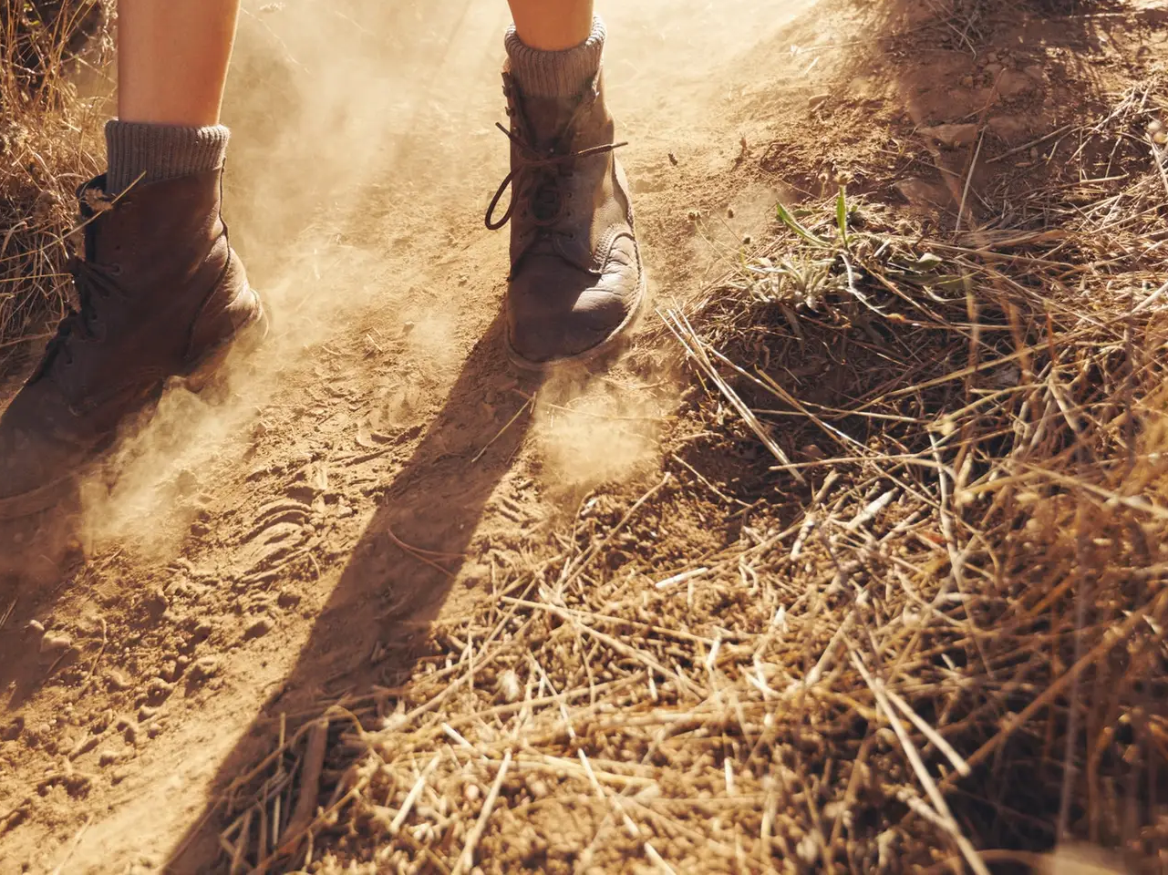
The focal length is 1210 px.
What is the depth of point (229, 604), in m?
0.70
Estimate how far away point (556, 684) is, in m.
0.58
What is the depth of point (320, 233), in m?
0.99
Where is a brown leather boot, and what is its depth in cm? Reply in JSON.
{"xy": [118, 342], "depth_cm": 73.3}
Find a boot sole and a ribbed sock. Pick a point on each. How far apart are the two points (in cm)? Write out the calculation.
Boot sole: at (72, 482), depth: about 76.5 cm
Ribbed sock: at (160, 151), depth: about 69.6 cm
Difference in the image plane: about 21.5 cm
Depth difference = 76.5 - 69.6 = 6.9 cm
Straight-line distance = sqrt(difference in the image plane^2 + depth difference^2) = sqrt(21.5^2 + 6.9^2) = 22.6 cm
